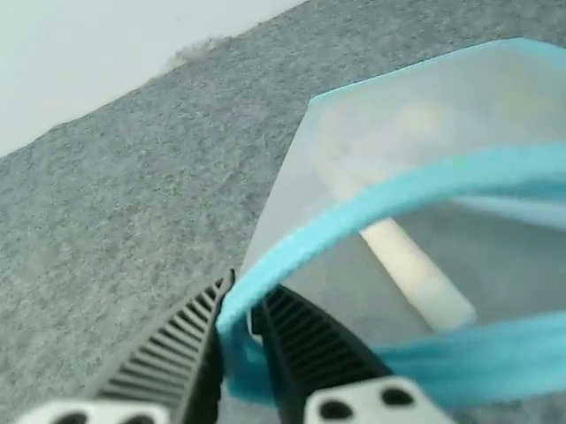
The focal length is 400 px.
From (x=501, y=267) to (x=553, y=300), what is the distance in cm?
2.1

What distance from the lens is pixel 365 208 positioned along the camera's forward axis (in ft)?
0.28

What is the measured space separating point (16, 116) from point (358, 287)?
1.138 feet

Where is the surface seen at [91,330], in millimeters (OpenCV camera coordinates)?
(-104, 64, 219)

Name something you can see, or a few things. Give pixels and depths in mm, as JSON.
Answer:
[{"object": "blue zipper tape", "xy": [398, 201], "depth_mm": 82}]

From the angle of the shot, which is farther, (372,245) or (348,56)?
(348,56)

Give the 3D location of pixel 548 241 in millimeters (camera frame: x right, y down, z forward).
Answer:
(107, 11, 160)

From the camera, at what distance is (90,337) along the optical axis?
0.708 feet

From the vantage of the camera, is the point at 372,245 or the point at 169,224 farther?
the point at 169,224

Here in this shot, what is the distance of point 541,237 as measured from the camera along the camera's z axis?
0.16 meters

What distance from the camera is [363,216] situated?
8.6cm

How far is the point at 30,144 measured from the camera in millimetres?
375

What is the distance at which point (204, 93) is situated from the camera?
13.03 inches

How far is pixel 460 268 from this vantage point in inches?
6.57

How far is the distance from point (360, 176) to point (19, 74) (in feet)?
1.02

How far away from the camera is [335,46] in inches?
12.27

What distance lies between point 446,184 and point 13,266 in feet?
0.96

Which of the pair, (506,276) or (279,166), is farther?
(279,166)
